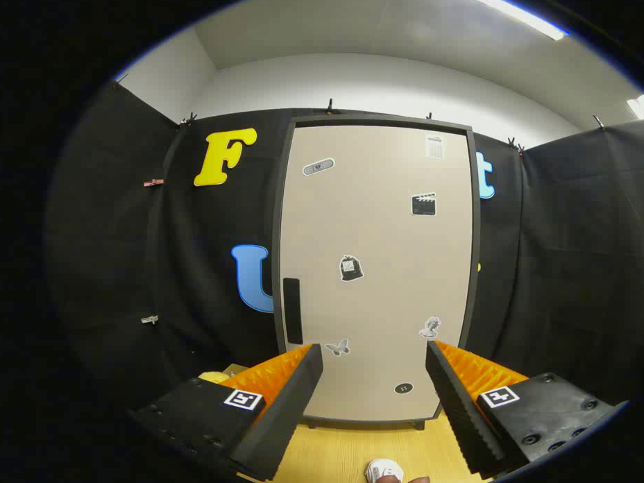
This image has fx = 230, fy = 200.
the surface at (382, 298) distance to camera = 37.4 centimetres
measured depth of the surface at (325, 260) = 39.5 centimetres
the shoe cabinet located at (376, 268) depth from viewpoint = 37.9 centimetres
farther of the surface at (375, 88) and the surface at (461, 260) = the surface at (375, 88)
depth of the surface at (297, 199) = 41.0 centimetres
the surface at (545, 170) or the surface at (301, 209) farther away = the surface at (545, 170)
